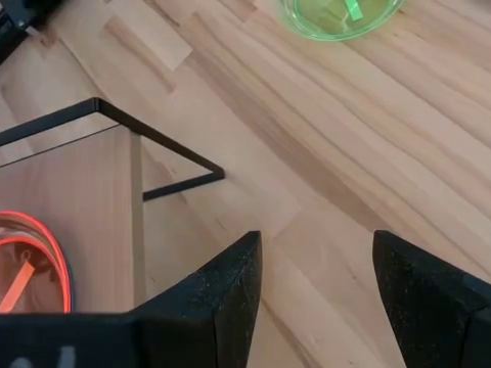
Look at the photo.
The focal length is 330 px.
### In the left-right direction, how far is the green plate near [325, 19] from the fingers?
Right: 3.3 centimeters

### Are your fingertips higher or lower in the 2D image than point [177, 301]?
Higher

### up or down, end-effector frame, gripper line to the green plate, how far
Up: 10.5 centimeters

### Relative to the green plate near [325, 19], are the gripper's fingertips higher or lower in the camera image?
Lower

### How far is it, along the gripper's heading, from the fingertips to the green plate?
Roughly 34.9 centimeters

